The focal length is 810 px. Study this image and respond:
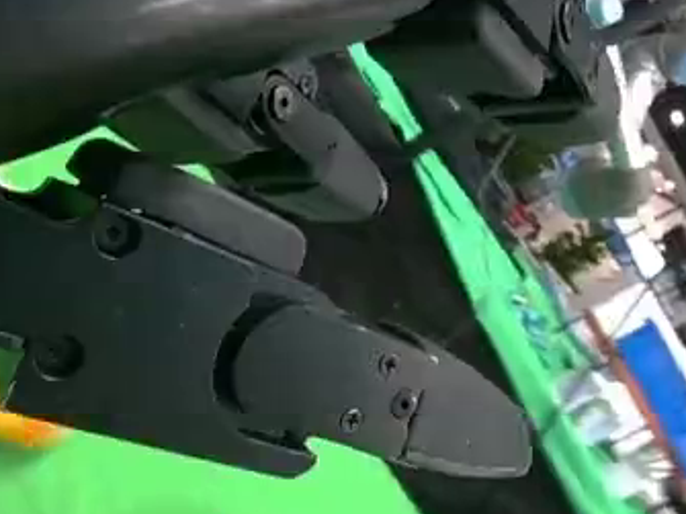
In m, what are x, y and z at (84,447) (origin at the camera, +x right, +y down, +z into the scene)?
(-0.101, 0.075, 0.340)

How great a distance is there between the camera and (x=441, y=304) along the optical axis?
3.386 feet

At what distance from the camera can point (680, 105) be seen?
550.1 cm

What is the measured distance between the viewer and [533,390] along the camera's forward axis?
103.4 cm

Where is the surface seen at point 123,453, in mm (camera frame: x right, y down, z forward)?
(-90, 82, 358)

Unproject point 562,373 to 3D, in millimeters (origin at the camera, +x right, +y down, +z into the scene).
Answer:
(309, 166, 1118)

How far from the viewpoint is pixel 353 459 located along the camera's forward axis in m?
0.585

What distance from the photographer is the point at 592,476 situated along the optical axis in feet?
3.425

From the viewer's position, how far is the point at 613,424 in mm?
1087

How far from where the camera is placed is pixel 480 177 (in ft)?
4.302

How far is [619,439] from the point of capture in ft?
3.670

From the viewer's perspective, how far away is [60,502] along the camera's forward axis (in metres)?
0.310
